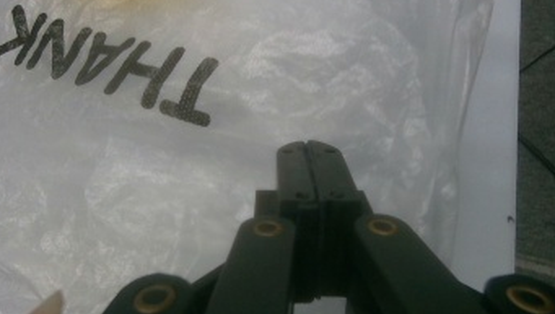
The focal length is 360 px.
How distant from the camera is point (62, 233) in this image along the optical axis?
0.138 meters

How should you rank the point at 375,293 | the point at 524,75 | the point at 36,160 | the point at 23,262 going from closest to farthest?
the point at 375,293 → the point at 23,262 → the point at 36,160 → the point at 524,75

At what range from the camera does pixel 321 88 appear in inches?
5.74

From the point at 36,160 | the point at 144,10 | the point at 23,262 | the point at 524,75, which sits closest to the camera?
the point at 23,262

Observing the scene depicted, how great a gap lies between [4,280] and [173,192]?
0.070 meters

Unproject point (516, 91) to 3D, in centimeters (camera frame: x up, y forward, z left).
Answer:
(2.5, 13.7, -9.3)

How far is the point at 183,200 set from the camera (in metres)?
0.134

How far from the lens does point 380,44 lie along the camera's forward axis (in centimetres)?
14.9

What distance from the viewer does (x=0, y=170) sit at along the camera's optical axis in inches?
6.37

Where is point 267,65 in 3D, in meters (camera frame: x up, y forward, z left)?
(0.041, 0.159, 0.004)

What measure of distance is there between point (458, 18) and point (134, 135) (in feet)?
0.476

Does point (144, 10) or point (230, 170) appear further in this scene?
point (144, 10)

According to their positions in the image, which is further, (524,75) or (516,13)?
(524,75)

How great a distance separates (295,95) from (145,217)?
0.076 m

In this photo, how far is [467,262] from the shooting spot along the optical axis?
119 millimetres

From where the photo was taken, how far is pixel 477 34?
0.472ft

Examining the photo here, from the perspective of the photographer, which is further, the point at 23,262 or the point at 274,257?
the point at 23,262

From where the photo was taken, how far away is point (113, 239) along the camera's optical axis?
0.428 feet

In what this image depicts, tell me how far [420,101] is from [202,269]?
0.097 meters

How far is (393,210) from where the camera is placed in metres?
0.112

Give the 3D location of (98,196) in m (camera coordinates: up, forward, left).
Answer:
(-0.016, 0.142, 0.072)

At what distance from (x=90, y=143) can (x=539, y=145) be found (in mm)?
935

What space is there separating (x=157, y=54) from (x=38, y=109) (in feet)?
0.209
